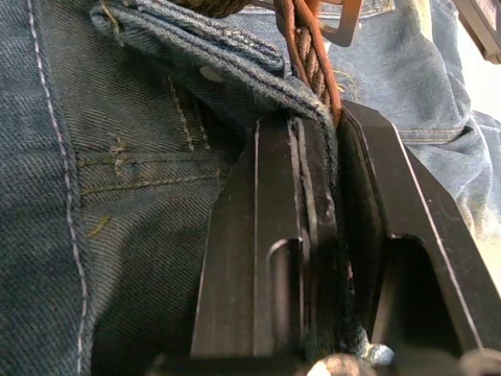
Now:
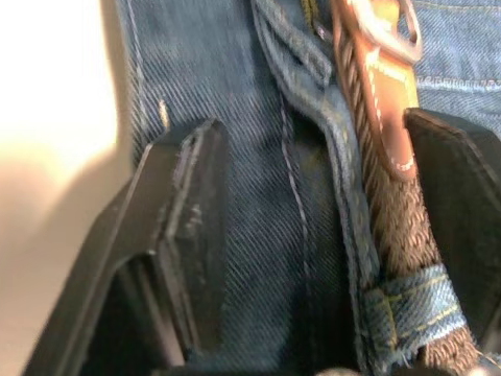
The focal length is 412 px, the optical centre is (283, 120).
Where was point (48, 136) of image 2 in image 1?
out of view
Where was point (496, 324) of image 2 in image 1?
on the gripper
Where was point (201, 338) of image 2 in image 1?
on the gripper
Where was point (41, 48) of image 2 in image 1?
out of view
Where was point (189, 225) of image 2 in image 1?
on the gripper
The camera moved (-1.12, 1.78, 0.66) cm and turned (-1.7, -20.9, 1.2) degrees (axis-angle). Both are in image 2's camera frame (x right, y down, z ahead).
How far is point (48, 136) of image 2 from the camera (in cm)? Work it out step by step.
Same point in image 1: out of view, so can't triangulate
Depth ≈ 10.2 cm
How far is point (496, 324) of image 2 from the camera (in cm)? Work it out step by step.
Same point in image 1: it moves with the camera, so can't triangulate
Depth ≈ 6.7 cm
